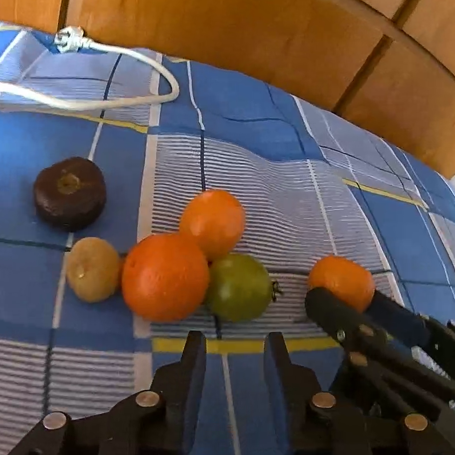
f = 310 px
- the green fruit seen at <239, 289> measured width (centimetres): 3
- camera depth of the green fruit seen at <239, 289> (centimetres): 13
